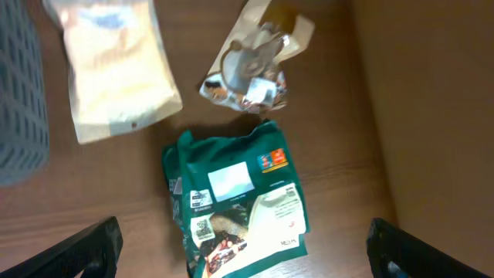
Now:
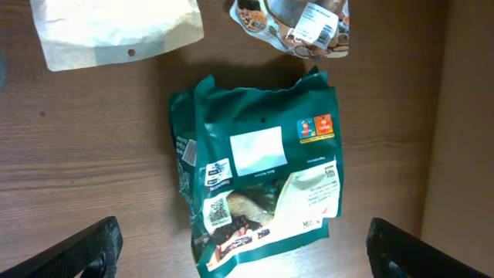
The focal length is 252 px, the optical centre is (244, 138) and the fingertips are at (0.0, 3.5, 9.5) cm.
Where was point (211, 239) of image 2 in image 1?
[200, 255]
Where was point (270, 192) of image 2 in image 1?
[243, 211]
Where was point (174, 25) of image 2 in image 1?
[161, 103]
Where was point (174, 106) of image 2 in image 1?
[166, 157]
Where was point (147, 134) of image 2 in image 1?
[146, 182]
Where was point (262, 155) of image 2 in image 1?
[234, 184]
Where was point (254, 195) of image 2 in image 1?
[231, 215]
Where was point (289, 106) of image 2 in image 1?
[250, 146]
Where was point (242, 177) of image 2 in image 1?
[220, 202]
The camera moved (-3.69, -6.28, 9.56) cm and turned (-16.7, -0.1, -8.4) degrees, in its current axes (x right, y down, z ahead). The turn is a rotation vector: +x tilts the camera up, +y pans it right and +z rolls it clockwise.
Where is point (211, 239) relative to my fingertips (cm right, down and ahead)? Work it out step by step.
Match in image 1: (200, 255)
Lens distortion: small
Without the rotation = (200, 255) rotated by (16.7, 0.1, 8.4) degrees = (194, 168)
Parallax in y = 168 - 239 = -71 px
Pixels from centre = 168 - 138 = 30 px
Depth = (focal length * move down - pixels from centre * move ahead) / parallax = (252 * (-6.28) - 30 * 9.56) / (-71) = (-1582.56 - 286.8) / (-71) = -1869.36 / (-71) = 26.3 cm
Right of the camera = (x - centre x) * depth / focal length = (211 - 244) * 26.3 / 252 = -3.4 cm
Down from the camera = (y - centre y) * depth / focal length = (239 - 138) * 26.3 / 252 = 10.5 cm
Offset = (right, down, depth) - fingertips = (-3.4, 10.5, 26.3) - (0.0, 3.5, 9.5) = (-3.4, 7.0, 16.8) cm
Between the fingers? no
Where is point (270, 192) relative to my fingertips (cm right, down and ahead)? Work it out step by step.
Match in image 1: (243, 211)
Lens distortion: small
Without the rotation = (243, 211) rotated by (16.7, 0.1, 8.4) degrees = (239, 135)
Parallax in y = 135 - 192 = -57 px
Pixels from centre = 135 - 138 = -3 px
Depth = (focal length * move down - pixels from centre * move ahead) / parallax = (252 * (-6.28) - (-3) * 9.56) / (-57) = (-1582.56 - (-28.68)) / (-57) = -1553.88 / (-57) = 27.3 cm
Right of the camera = (x - centre x) * depth / focal length = (270 - 244) * 27.3 / 252 = 2.8 cm
Down from the camera = (y - centre y) * depth / focal length = (192 - 138) * 27.3 / 252 = 5.9 cm
Offset = (right, down, depth) - fingertips = (2.8, 5.9, 27.3) - (0.0, 3.5, 9.5) = (2.8, 2.4, 17.8) cm
Between the fingers? no
